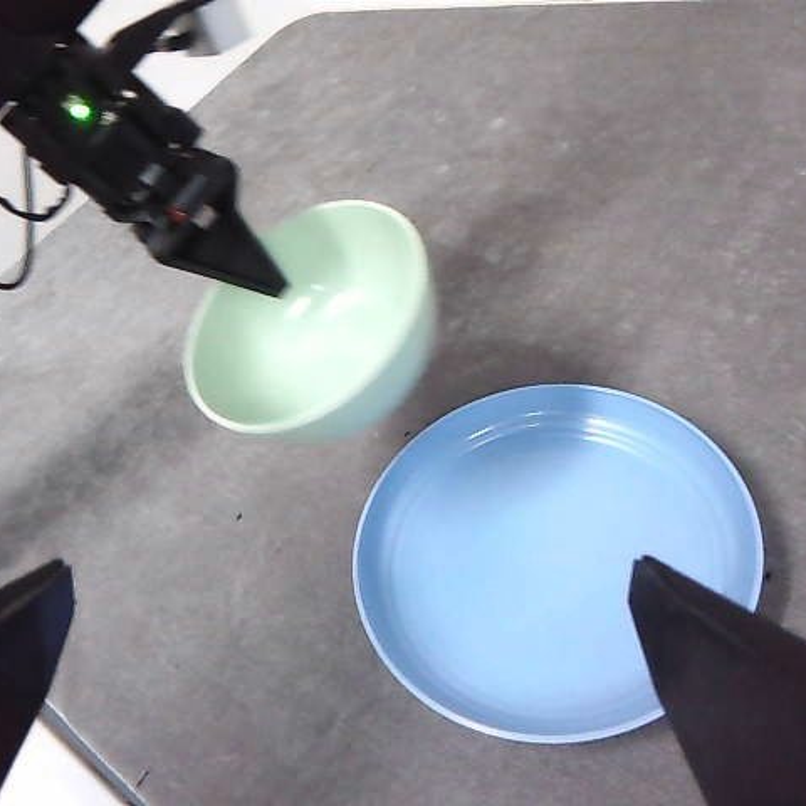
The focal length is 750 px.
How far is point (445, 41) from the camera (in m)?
0.808
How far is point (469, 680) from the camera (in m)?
0.369
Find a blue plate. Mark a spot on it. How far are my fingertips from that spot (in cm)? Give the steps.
Where the fingertips would meet: at (357, 582), depth ≈ 12.3 cm
Blue plate: at (554, 563), depth ≈ 39.5 cm
Forward = object depth − fingertip depth = 39.5 − 12.3 = 27.2 cm
Right of the fingertips ≈ 10.5 cm
Down from the fingertips ≈ 5.5 cm
Straight-line distance = √(forward² + right² + down²) = √(27.2² + 10.5² + 5.5²) = 29.7 cm
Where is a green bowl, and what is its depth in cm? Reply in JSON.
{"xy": [311, 329], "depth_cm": 45.7}
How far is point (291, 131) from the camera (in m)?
0.801
